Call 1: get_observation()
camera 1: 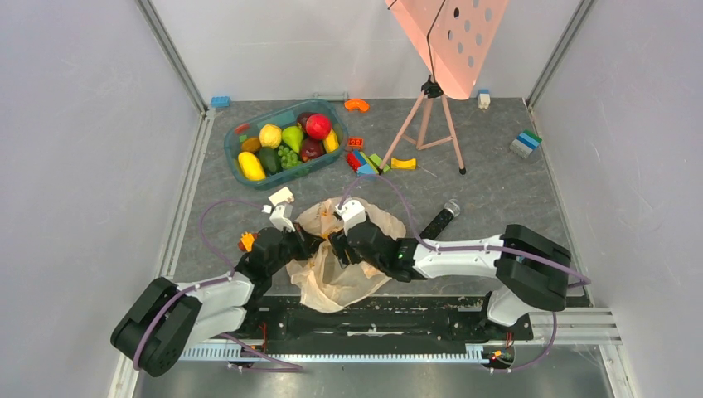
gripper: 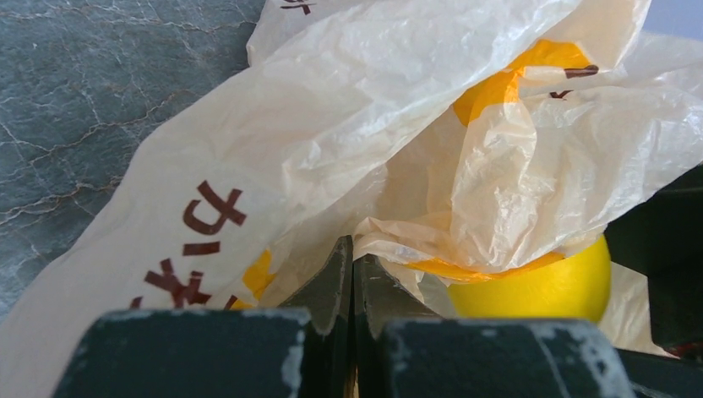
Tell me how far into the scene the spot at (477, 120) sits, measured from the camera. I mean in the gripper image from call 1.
129 mm.
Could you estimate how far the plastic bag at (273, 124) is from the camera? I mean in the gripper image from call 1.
113 mm.
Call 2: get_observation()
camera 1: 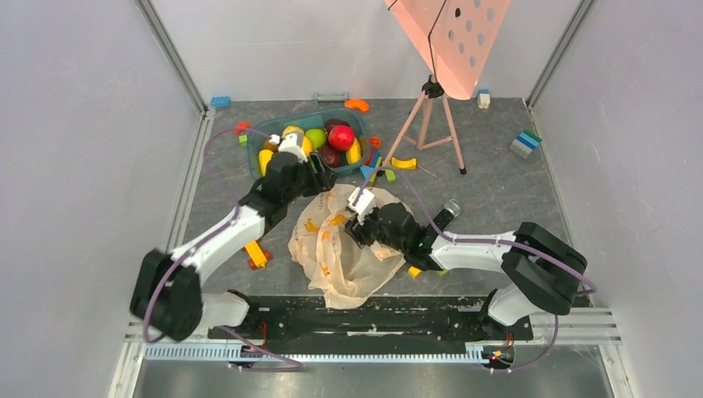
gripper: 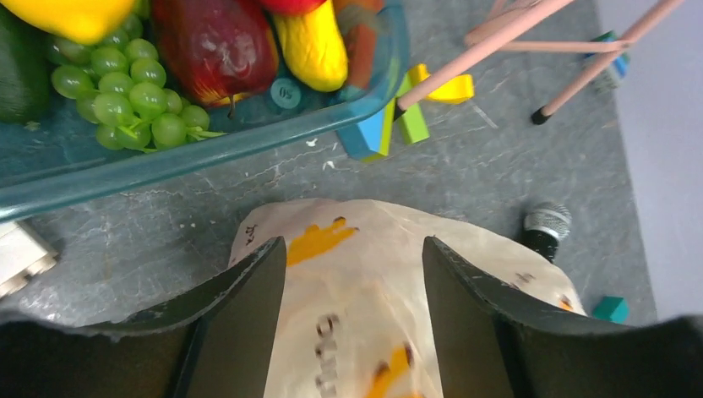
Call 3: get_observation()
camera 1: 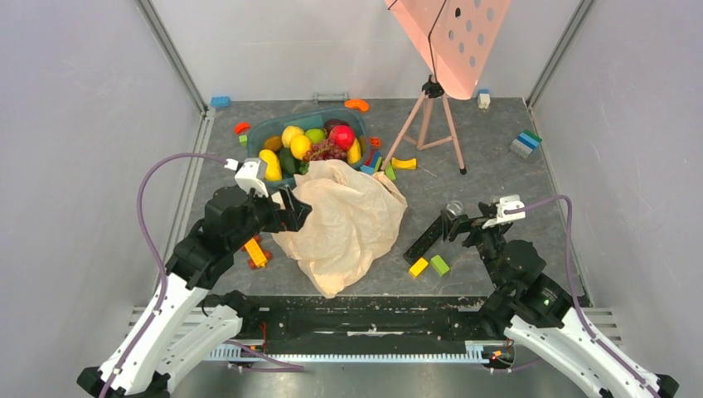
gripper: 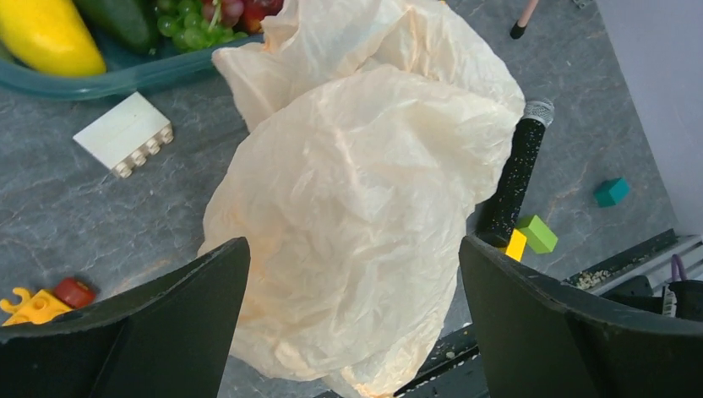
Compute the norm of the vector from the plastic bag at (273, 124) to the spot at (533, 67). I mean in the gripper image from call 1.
101 mm.
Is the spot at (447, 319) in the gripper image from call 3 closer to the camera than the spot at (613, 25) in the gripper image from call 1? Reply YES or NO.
NO.
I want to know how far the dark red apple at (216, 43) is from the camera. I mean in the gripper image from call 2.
217 mm.
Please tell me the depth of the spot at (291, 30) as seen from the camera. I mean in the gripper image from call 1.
158 mm.
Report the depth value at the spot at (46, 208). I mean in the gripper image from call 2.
161 mm.
